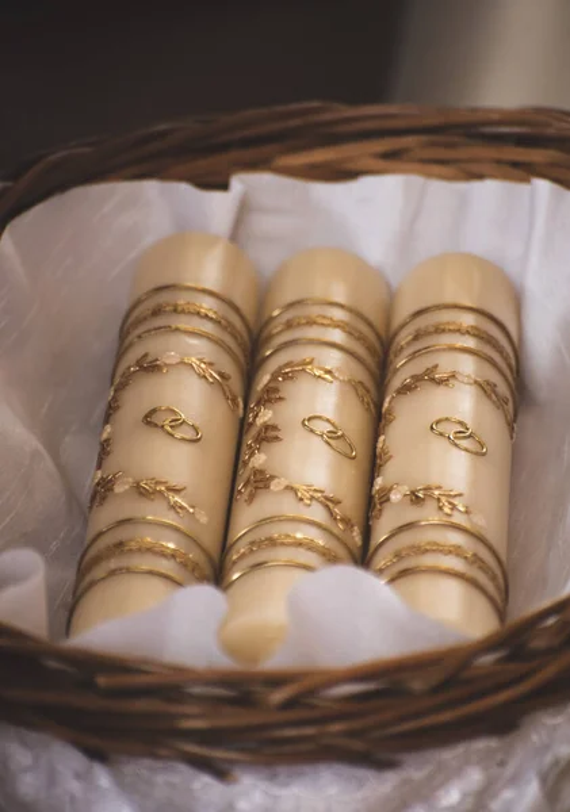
> I'd like to know the width of the ivory pillar candle at pixel (302, 440). Reply in plain English.
The ivory pillar candle at pixel (302, 440) measures 5.6cm across.
> Whats the length of the ivory pillar candle at pixel (302, 440)
Reply in plain English.
From one end to the other, the ivory pillar candle at pixel (302, 440) is roughly 18.0cm.
> How much does the gold interlocking rings motif at pixel (459, 435) measure along its longest side? Reply in plain English.
Based on the photo, the length of the gold interlocking rings motif at pixel (459, 435) is estimated at 2.6cm.
> If you stretched a string from the gold interlocking rings motif at pixel (459, 435) straight to the ivory pillar candle at pixel (302, 440), how long would it be? Reply in plain English.
Between the gold interlocking rings motif at pixel (459, 435) and the ivory pillar candle at pixel (302, 440), the distance is 6.7cm.
